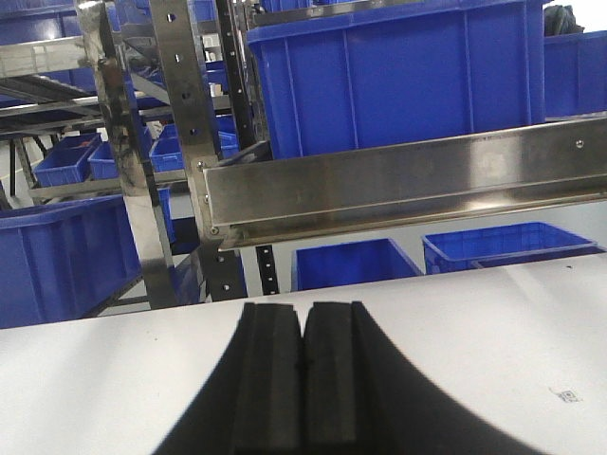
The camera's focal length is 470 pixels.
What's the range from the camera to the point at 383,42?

53.9 centimetres

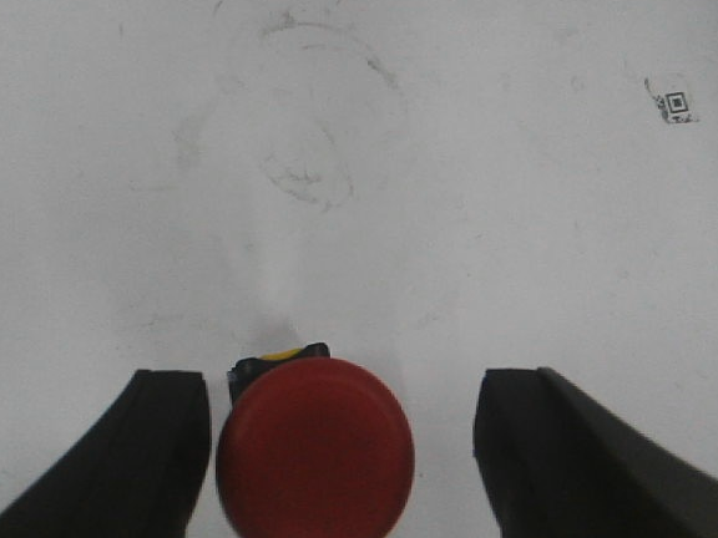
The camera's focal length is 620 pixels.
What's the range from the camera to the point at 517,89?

23.5 centimetres

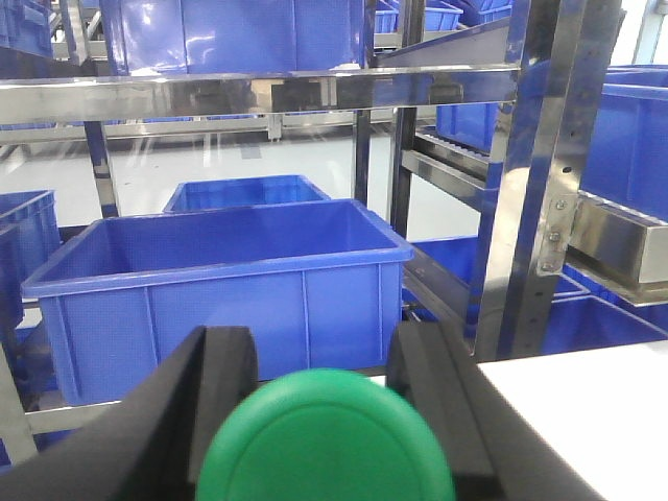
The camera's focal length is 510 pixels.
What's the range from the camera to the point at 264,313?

64.8 centimetres

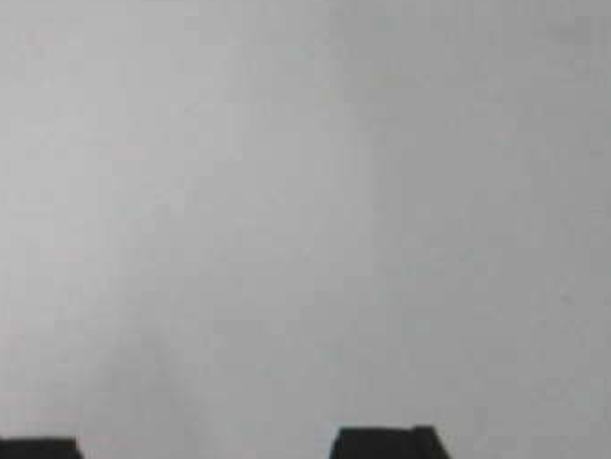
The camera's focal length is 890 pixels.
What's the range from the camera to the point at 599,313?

17.7 centimetres

